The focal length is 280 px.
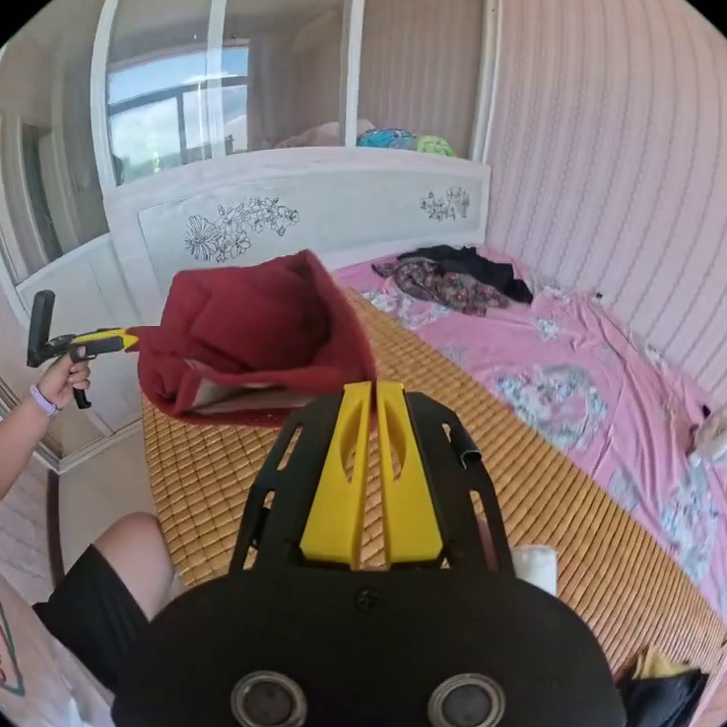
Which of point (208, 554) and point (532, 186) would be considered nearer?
point (208, 554)

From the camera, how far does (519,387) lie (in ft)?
2.284

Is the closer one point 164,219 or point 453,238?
point 164,219

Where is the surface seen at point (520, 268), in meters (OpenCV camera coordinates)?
(0.853, -0.532, 1.335)

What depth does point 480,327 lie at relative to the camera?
2.947 ft

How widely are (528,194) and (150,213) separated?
1.708 meters

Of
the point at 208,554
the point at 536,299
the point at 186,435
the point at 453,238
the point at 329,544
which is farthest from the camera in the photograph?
the point at 453,238

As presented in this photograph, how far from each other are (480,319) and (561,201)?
931 millimetres

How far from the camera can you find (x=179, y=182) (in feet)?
2.175

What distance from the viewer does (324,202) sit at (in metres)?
0.968

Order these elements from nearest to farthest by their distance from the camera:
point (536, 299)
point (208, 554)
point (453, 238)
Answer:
point (208, 554) < point (536, 299) < point (453, 238)

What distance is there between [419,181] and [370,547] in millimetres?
1384

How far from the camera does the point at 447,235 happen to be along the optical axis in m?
1.376

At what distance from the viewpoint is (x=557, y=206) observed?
111.4 centimetres

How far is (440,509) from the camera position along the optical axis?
6.4 centimetres

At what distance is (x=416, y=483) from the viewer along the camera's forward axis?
0.232 ft

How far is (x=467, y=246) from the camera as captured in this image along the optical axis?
4.837ft

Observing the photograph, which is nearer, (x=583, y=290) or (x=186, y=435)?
(x=186, y=435)

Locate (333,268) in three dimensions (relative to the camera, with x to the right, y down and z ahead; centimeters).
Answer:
(-12.8, -40.1, 113.7)

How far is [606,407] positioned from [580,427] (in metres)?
0.168

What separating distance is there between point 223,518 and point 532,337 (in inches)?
41.16

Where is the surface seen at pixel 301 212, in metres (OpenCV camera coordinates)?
(-0.229, -0.562, 0.942)

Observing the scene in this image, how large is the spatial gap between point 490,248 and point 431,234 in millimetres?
449
